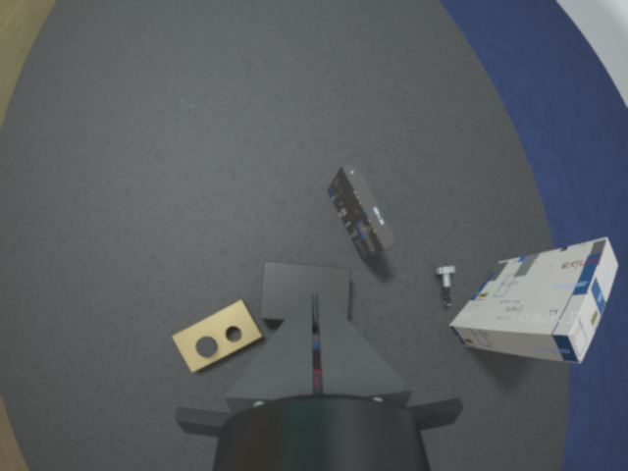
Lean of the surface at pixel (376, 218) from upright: 89°
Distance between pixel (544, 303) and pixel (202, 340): 26.0 centimetres
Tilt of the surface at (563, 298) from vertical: 0°
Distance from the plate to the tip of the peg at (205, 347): 0.7 centimetres
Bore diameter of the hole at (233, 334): 1.4 centimetres
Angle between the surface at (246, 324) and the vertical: 89°
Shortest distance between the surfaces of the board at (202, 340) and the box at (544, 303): 17.7 centimetres
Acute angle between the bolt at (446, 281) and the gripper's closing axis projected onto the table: 89°
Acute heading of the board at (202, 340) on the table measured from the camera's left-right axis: 30°
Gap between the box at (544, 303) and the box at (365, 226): 10.6 centimetres
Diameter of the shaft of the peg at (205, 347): 1.7 centimetres
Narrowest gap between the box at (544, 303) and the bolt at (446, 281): 1.9 centimetres
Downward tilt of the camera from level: 75°
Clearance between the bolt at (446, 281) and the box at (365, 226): 6.3 centimetres
